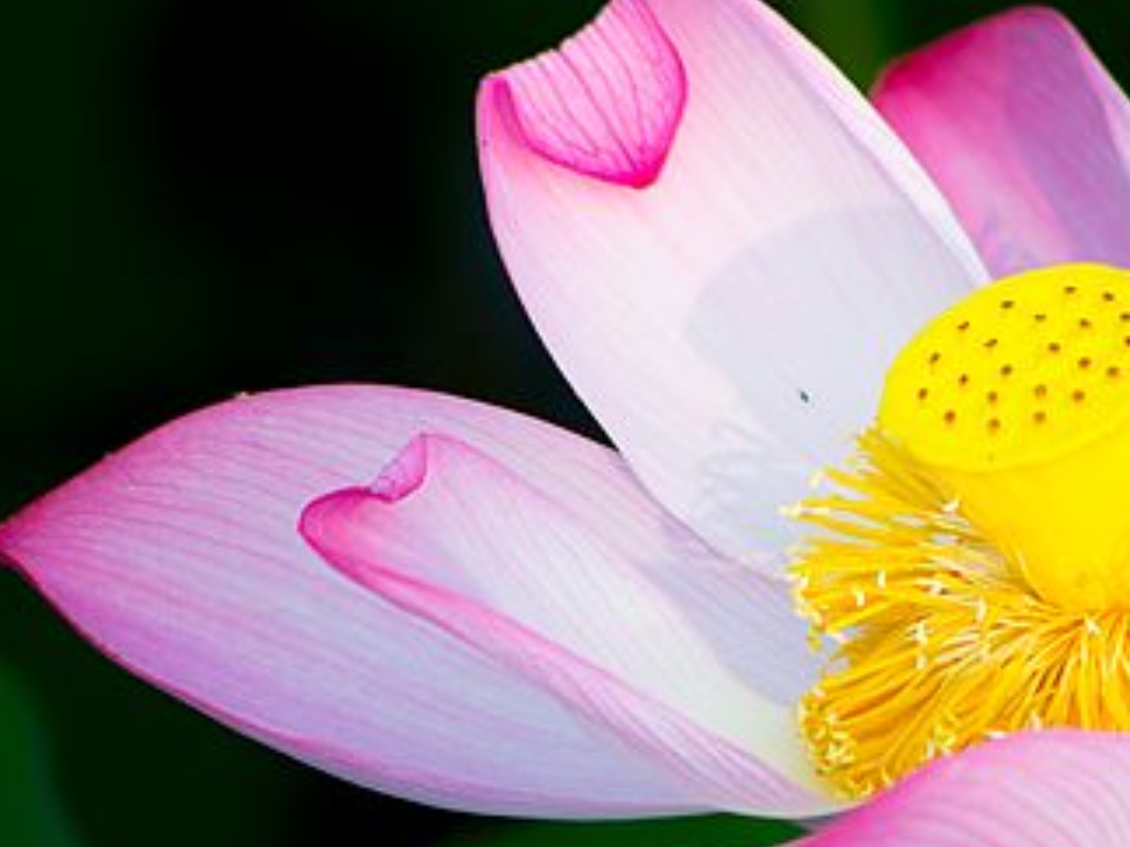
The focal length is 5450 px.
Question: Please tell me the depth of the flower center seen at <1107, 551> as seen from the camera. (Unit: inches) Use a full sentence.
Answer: The flower center seen at <1107, 551> appears at a camera distance of 20.2in.

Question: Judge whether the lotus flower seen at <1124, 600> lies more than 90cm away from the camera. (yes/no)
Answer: No.

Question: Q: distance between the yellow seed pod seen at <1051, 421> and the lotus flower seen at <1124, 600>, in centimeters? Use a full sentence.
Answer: The distance from the yellow seed pod seen at <1051, 421> to the lotus flower seen at <1124, 600> is 2.6cm.

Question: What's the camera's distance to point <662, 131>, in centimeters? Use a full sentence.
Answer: Relative to the camera, point <662, 131> sits at a depth of 53.3cm.

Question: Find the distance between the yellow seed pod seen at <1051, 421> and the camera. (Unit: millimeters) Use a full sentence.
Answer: The distance from the camera to the yellow seed pod seen at <1051, 421> is 496mm.

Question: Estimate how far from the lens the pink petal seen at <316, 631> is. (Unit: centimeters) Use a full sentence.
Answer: The distance from the camera to the pink petal seen at <316, 631> is 50.7cm.

